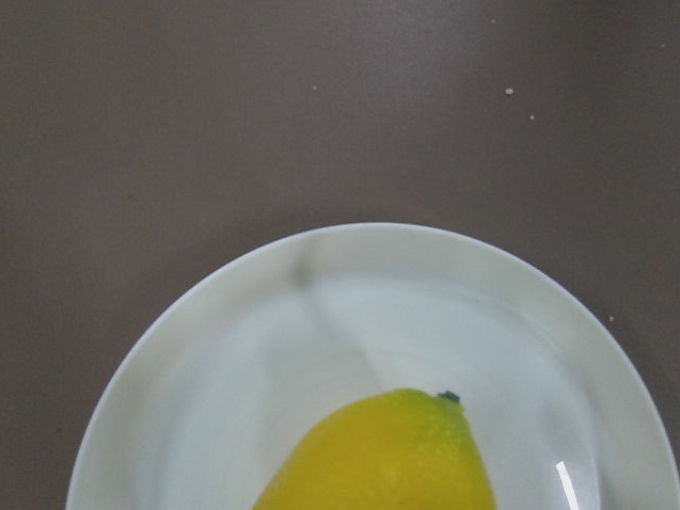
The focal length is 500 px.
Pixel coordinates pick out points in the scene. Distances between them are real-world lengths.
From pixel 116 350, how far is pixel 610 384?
6.76 inches

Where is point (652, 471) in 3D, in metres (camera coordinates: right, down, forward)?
(0.105, 0.073, 0.165)

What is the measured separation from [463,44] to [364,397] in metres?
0.142

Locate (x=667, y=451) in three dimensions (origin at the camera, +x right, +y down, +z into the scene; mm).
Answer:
(110, 66, 165)

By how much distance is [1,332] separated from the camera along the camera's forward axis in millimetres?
173

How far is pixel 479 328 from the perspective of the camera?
0.578 ft

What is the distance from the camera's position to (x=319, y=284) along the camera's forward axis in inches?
6.83

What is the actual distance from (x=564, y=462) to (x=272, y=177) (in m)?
0.144

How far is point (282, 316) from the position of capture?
0.172 metres

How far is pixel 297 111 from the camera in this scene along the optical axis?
190 millimetres

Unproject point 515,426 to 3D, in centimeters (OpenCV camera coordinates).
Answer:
(6.1, 6.0, 17.2)

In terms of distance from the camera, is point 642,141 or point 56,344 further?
point 642,141

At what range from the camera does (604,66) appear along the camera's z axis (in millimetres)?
200

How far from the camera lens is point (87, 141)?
0.184m

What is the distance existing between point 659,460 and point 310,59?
0.622 feet

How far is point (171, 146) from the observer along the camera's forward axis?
0.609 ft

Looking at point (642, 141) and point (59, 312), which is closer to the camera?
point (59, 312)

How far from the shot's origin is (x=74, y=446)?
16.9cm

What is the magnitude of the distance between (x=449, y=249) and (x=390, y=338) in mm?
38

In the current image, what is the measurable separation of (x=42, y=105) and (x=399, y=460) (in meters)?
0.181

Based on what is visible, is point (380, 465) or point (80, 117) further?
point (80, 117)
